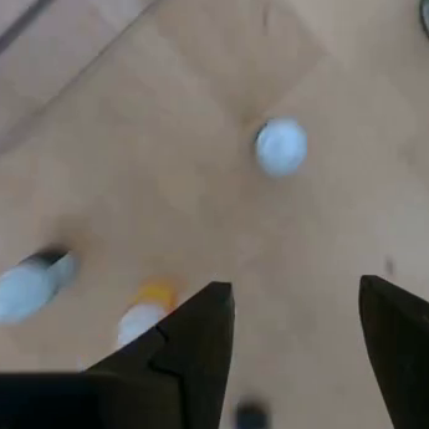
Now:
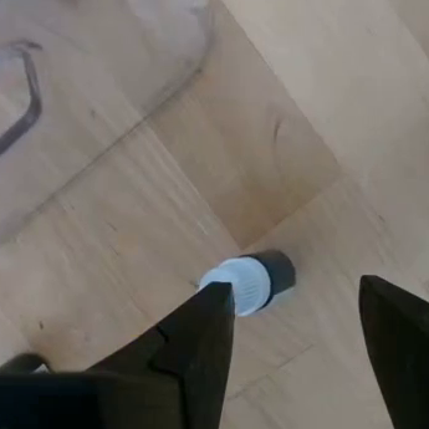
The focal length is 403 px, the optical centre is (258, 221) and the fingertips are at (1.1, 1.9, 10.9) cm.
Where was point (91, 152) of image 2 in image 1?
[97, 44]
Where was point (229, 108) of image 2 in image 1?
out of view
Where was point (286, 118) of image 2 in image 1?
[273, 5]
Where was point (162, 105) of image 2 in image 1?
out of view
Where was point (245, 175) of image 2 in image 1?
[240, 64]
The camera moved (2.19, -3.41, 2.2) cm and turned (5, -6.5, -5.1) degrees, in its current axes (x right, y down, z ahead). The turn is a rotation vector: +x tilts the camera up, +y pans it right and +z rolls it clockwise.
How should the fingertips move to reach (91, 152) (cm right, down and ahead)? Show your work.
Same point in image 1: (97, 44)
Lens distortion: small
Corrected for the turn = (97, 44) rotated by (-5, 6.5, 5.1) degrees = (166, 79)
Disparity in x = 166 − 91 = 75 px
Pixels from centre = 166 − 258 = -92 px
Depth = (focal length × move right − pixels from centre × move ahead) / disparity = (403 × 2.19 − (-92) × 2.2) / 75 = (882.57 − (-202.4)) / 75 = 1084.97 / 75 = 14.5 cm
Right of the camera = (x − centre x) × depth / focal length = (91 − 258) × 14.5 / 403 = -6.0 cm
Down from the camera = (y − centre y) × depth / focal length = (152 − 221) × 14.5 / 403 = -2.5 cm
Offset = (right, down, depth) − fingertips = (-6.0, -2.5, 14.5) − (1.1, 1.9, 10.9) = (-7.1, -4.4, 3.6) cm
Between the fingers? no
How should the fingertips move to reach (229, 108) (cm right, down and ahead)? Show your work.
Same point in image 1: out of view, so can't triangulate
Depth ≈ 14.5 cm
Right of the camera = (x − centre x) × depth / focal length = (229 − 258) × 14.5 / 403 = -1.0 cm
Down from the camera = (y − centre y) × depth / focal length = (108 − 221) × 14.5 / 403 = -4.1 cm
Offset = (right, down, depth) − fingertips = (-1.0, -4.1, 14.5) − (1.1, 1.9, 10.9) = (-2.1, -6.0, 3.6) cm
Between the fingers? no
